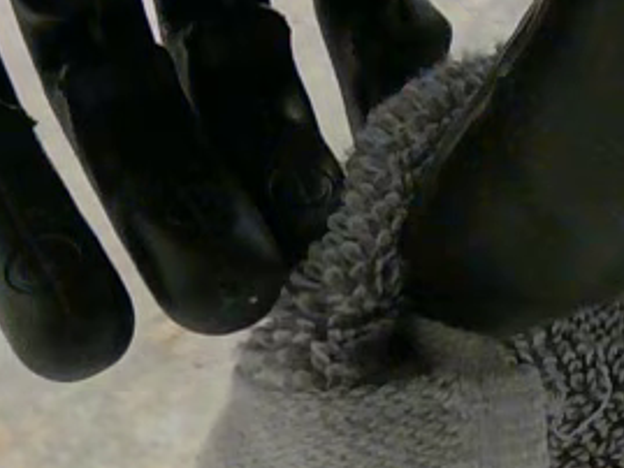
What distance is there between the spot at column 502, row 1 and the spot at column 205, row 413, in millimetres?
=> About 413 mm, straight-line.
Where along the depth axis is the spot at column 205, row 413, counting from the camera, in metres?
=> Somewhere near 0.664 m.
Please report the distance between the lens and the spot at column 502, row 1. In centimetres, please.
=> Close to 77.4 cm.
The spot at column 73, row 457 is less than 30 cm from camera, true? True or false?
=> False.
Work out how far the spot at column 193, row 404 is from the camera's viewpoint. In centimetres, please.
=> Roughly 66.4 cm.
